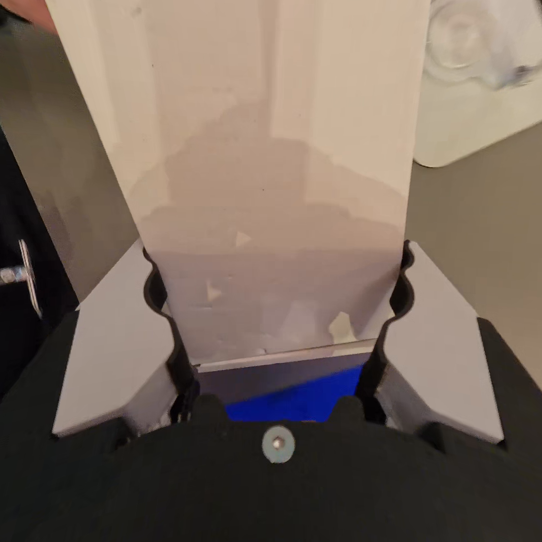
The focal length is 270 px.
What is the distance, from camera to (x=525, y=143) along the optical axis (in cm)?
27.6

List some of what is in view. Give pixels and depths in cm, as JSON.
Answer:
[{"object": "white mailer box", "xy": [234, 102], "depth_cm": 8.2}]

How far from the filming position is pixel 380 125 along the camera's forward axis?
0.086 metres

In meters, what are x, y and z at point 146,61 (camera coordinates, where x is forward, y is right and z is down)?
(0.076, -0.036, -0.060)

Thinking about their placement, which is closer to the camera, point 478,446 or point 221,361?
point 478,446

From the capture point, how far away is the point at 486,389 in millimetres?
63

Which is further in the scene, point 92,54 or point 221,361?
point 221,361

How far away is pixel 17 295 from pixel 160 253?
31.0cm

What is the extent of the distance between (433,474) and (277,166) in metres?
0.087

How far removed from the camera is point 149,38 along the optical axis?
73 mm

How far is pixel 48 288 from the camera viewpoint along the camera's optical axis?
0.331 meters

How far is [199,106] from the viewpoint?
0.270 feet

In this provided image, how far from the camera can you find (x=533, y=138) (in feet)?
0.901

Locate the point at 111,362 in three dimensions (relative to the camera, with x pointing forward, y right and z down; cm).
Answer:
(7.0, -4.0, 2.3)

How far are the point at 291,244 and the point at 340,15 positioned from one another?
7.1cm

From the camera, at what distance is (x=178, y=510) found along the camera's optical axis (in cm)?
4.4

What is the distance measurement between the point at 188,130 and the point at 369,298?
0.325 ft

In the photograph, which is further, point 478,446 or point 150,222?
point 150,222
